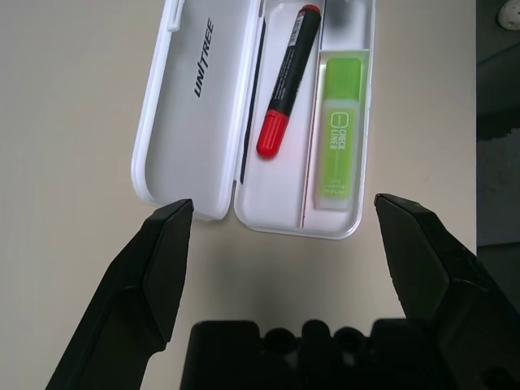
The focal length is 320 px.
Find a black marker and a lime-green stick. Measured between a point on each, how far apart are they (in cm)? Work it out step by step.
Black marker: at (286, 80), depth ≈ 23.5 cm
Lime-green stick: at (337, 138), depth ≈ 22.0 cm
Difference across the image ≈ 5.7 cm
Depth difference = 23.5 - 22.0 = 1.5 cm
Total distance = sqrt(difference across the image^2 + depth difference^2) = sqrt(5.7^2 + 1.5^2) = 5.9 cm
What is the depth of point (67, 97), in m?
0.283
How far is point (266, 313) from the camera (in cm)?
21.2
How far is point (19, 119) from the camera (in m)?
0.287
